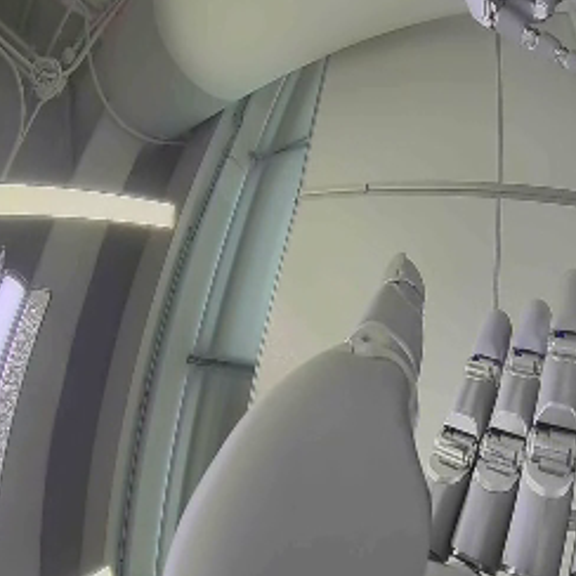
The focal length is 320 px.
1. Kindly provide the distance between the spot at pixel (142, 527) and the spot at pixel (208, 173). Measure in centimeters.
Close to 181.2 cm.
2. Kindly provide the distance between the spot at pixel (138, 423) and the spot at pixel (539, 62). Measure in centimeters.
Close to 248.2 cm.
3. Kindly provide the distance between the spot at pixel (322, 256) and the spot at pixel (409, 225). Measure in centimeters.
Close to 36.3 cm.
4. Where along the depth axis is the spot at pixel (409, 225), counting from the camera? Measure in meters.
Maybe 1.118 m.
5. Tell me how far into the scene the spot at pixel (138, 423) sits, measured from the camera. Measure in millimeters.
It's roughly 1774 mm from the lens.
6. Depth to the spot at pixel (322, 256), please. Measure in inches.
Depth: 51.4 in.
